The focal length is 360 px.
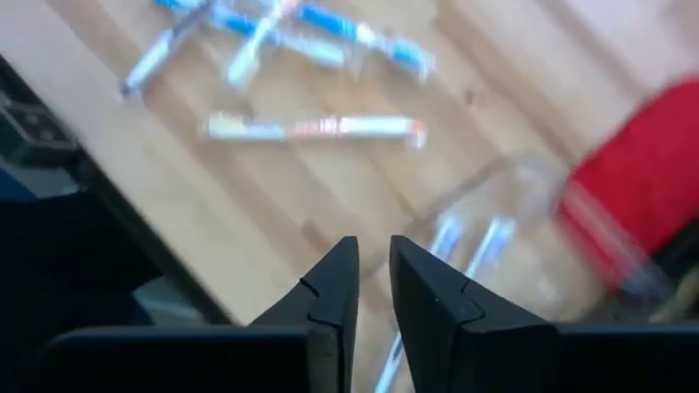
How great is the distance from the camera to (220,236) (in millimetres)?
313

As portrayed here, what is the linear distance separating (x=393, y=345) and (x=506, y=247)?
0.420ft

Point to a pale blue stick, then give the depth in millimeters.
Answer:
[387, 374], 300 millimeters

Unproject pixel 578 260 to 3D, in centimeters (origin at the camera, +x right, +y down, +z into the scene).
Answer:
(19.9, 5.8, 30.3)

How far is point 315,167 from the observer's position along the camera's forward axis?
0.310 m

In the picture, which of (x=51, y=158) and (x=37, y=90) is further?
(x=37, y=90)

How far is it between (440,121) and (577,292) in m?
0.188

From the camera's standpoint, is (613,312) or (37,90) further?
(37,90)

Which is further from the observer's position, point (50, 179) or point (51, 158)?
point (50, 179)

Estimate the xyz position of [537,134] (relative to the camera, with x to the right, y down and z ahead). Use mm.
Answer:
(165, -51, 305)

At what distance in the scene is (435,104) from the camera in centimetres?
30.8

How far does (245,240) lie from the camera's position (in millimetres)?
312

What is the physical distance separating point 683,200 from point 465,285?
0.344 meters

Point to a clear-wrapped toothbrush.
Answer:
[488,245]

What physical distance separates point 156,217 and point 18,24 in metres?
0.215

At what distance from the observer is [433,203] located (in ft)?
1.007

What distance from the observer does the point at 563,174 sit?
11.98 inches

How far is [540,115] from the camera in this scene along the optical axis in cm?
30.5

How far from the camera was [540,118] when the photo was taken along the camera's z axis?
12.02 inches
